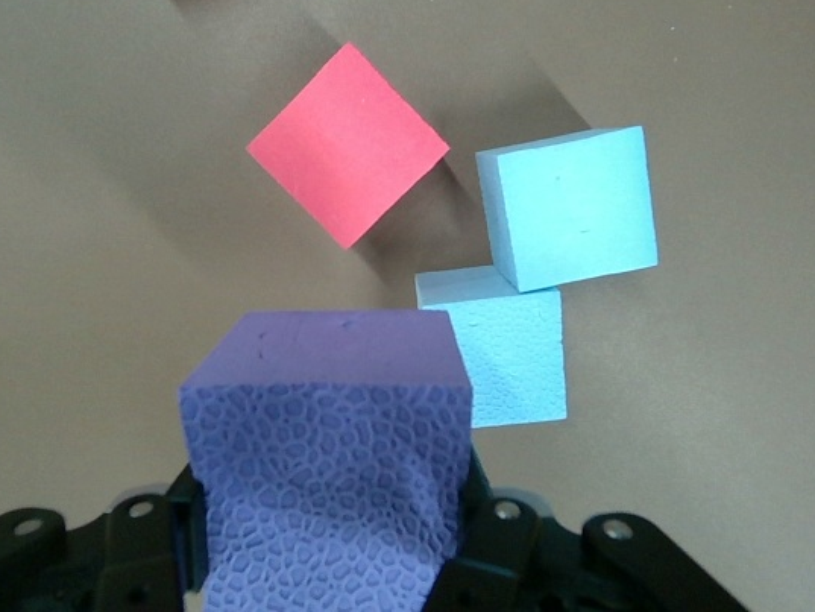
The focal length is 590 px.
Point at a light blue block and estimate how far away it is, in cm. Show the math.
Pixel: (565, 198)
Edge pixels: (556, 137), (584, 277)
Apparent size = sqrt((584 - 556)^2 + (277 - 137)^2) = 143 px
Actual size ≈ 6.0 cm
Distance from the camera = focal length * actual size / apparent size = 590 * 6.0 / 143 = 24.8 cm
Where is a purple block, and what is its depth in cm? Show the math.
Pixel: (327, 421)
Edge pixels: (190, 460), (468, 460)
Apparent size = 468 - 190 = 278 px
Actual size ≈ 6.0 cm
Distance from the camera = focal length * actual size / apparent size = 590 * 6.0 / 278 = 12.7 cm
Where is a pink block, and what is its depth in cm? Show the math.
Pixel: (349, 148)
Edge pixels: (294, 198), (398, 96)
Apparent size = sqrt((398 - 294)^2 + (198 - 96)^2) = 146 px
Actual size ≈ 6.0 cm
Distance from the camera = focal length * actual size / apparent size = 590 * 6.0 / 146 = 24.2 cm
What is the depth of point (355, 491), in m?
0.127
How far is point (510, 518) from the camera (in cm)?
11.2
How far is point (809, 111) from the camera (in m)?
0.294
